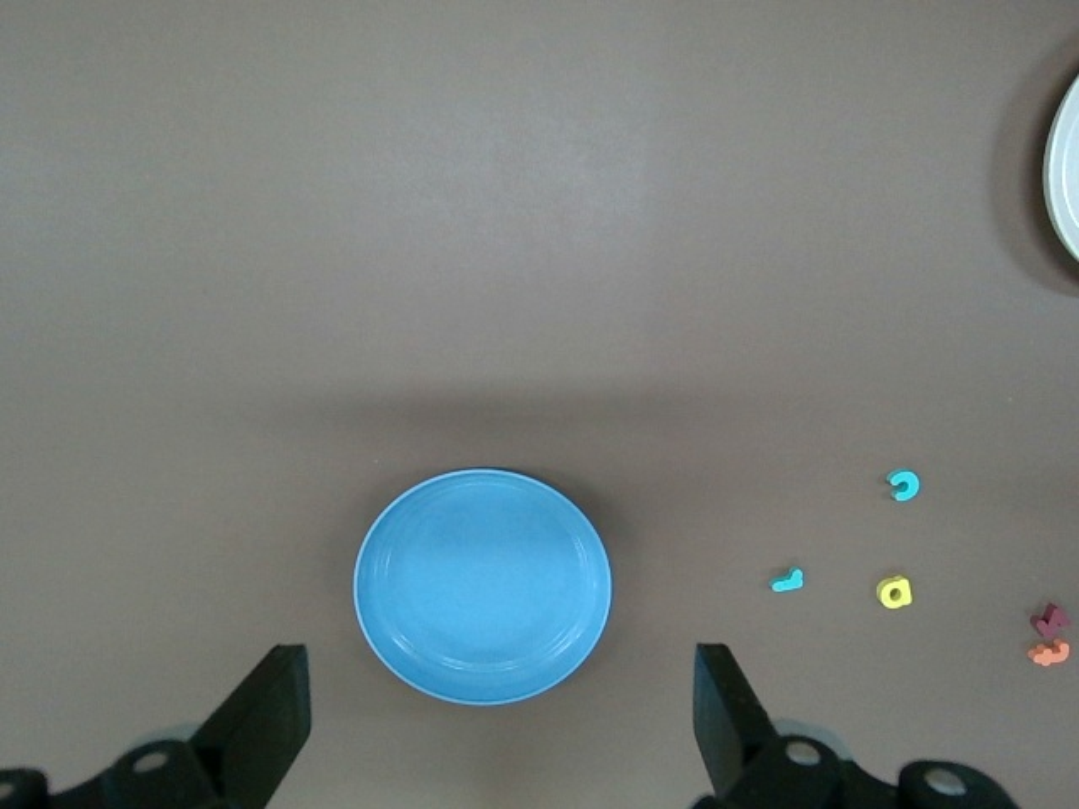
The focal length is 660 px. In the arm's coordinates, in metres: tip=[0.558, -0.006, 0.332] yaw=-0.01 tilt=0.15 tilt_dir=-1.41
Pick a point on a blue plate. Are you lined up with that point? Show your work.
Blue plate: pixel (483, 585)
Going straight down, the gripper lands at: (518, 389)
Gap right in the image: about -0.033 m
Gap up in the image: about -0.157 m
Image right, in the arm's axes = (cos(yaw), sin(yaw)) = (cos(-0.01), sin(-0.01)) = (1.000, -0.010)
Image up, in the arm's axes = (-sin(yaw), cos(yaw)) = (0.010, 1.000)
Move = gap right * image right + gap up * image up = -0.033 * (1.000, -0.010) + (-0.157) * (0.010, 1.000) = (-0.035, -0.157) m
Goal = tip + move = (0.558, -0.006) + (-0.035, -0.157) = (0.523, -0.163) m
Length of the move = sqrt((-0.035)^2 + (-0.157)^2) = 0.161 m
Lined up (within 0.02 m)? 0.161 >= 0.02, so no
